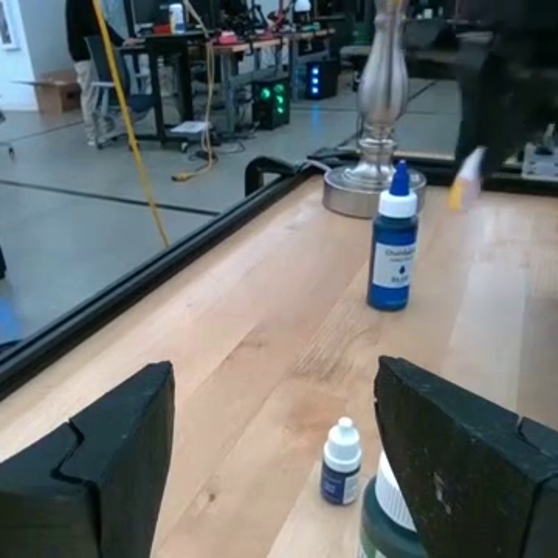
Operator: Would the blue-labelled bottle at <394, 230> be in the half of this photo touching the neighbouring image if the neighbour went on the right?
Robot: Yes.
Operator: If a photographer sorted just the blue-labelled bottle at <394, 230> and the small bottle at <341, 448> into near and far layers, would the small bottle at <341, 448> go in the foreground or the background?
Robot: The foreground.
